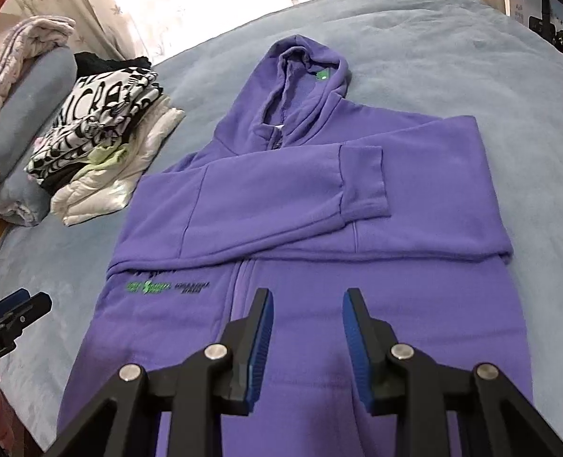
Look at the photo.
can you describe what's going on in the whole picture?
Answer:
a purple hooded top is spread out on grey-blue fabric with one sleeve folded across it, and black gripper fingers reach in from the bottom. a stack of folded clothes, including a black and white patterned one and a cream padded one, sits at the upper left. part of another black gripper or arm pokes in at the left edge.
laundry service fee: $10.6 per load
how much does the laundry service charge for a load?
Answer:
$10.6 per load
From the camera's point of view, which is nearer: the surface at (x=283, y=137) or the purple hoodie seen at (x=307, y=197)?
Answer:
the purple hoodie seen at (x=307, y=197)
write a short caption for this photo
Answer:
robot grippers hover over a partly folded purple hoodie.
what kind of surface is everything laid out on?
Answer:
it's all on a soft, grey-blue fabric surface that looks like a bedsheet.
